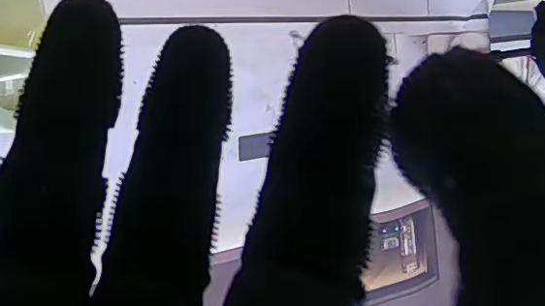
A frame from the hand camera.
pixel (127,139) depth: 0.65 metres.
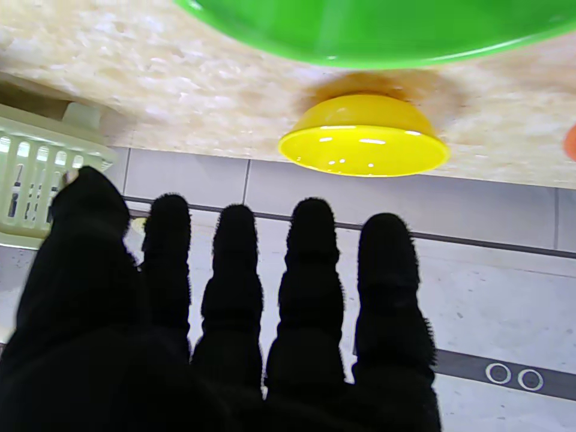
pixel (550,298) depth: 0.54 metres.
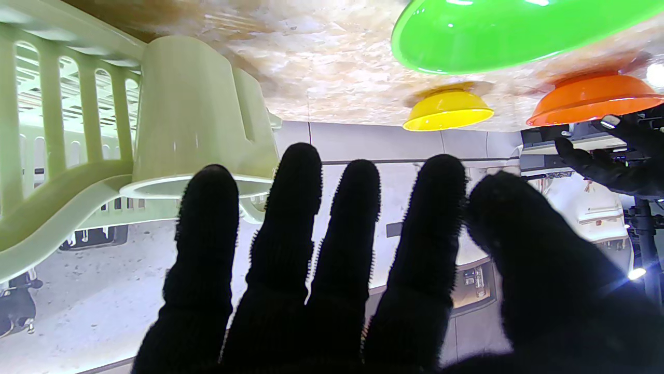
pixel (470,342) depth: 0.89 metres.
